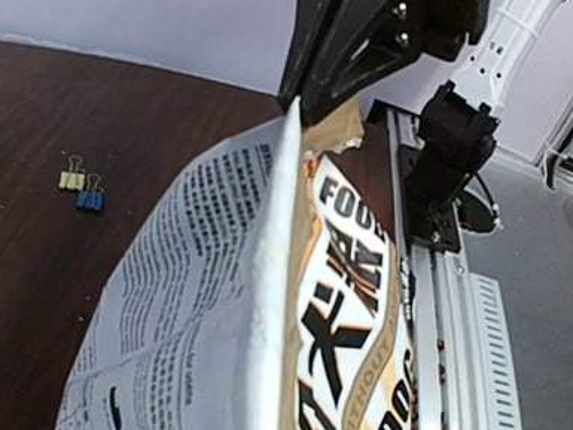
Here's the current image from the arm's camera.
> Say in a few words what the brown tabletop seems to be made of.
Dark wood
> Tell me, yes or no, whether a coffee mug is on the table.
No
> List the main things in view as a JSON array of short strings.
["printed bag", "black gripper", "yellow binder clip", "blue binder clip", "dark wooden tabletop", "white wall", "robot arm"]
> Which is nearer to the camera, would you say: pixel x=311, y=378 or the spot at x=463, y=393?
pixel x=311, y=378
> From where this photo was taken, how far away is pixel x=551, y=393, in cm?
around 43.9 centimeters
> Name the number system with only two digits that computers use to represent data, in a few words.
Binary
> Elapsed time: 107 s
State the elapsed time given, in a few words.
107 s
